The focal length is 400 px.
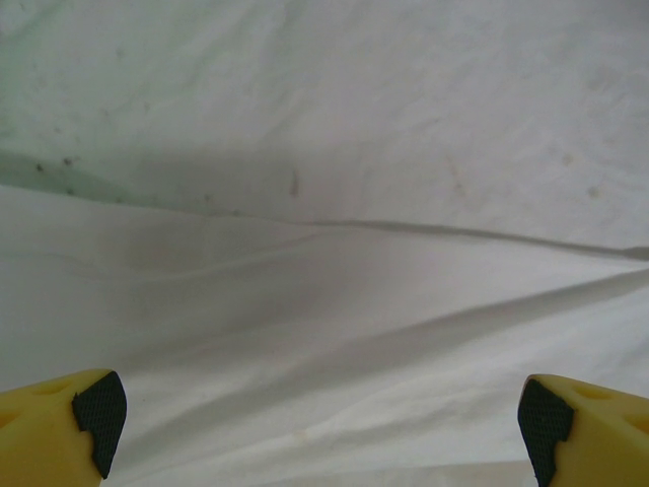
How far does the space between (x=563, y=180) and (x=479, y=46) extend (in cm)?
9.4

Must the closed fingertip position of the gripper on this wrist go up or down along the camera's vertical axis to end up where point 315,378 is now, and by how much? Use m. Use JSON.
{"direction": "down", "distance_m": 0.025}

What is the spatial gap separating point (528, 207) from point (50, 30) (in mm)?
261

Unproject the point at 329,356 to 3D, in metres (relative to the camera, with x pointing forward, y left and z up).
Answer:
(0.181, -0.005, -0.050)

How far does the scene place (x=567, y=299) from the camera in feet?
0.688

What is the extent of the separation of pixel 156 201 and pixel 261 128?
62 mm

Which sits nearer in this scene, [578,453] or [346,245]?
[578,453]

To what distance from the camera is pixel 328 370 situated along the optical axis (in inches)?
7.09

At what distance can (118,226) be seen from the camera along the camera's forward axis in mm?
177

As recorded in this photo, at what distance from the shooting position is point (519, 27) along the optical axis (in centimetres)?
24.7

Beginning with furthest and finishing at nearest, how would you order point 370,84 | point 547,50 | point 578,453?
point 547,50 > point 370,84 > point 578,453

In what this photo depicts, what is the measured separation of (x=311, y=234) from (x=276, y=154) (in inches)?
1.74

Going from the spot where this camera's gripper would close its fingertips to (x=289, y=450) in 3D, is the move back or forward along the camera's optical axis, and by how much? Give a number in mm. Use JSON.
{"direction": "forward", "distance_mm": 76}

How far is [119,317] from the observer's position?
16.9 cm

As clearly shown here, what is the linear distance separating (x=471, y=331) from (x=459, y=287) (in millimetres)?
22

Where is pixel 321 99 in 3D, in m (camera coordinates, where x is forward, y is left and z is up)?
(0.210, -0.002, 0.077)

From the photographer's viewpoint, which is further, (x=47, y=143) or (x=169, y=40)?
(x=169, y=40)

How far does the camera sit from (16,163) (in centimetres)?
17.6

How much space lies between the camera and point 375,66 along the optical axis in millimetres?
221

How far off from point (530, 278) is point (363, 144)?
0.113m

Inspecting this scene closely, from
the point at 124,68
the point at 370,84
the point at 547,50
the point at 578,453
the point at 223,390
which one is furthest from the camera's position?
the point at 547,50

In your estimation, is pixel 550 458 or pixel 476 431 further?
pixel 476 431

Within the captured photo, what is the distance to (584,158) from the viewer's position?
23.3 centimetres

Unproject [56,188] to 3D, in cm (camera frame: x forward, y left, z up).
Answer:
(17.6, 11.7, 2.6)

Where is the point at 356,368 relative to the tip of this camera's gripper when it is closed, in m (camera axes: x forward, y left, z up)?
(0.089, -0.017, -0.021)

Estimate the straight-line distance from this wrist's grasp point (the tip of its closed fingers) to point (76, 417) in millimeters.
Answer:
51

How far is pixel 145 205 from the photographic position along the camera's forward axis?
182 mm
